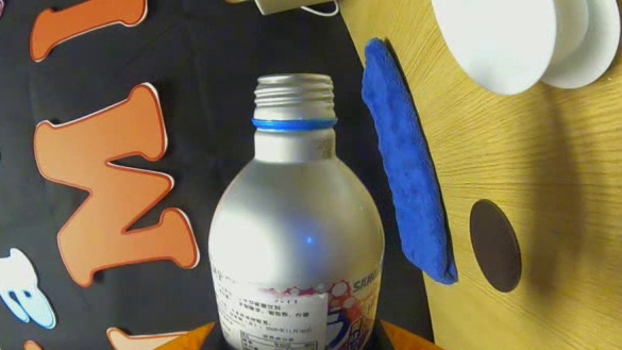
The point at [139, 290] is how far from the camera (centimeters)? 56.1 cm
i need the depth for the point at [21, 138]
(Unit: centimeters) 55.4 cm
Find the distance between the point at [249, 60] and the point at [21, 138]. (Unit: centimeters) 55.1 cm
Depth comparison between the point at [321, 257] and the point at [276, 55]: which is farther? the point at [276, 55]
How far back from the lens is the point at [501, 115] (centimeters)? 21.9 cm
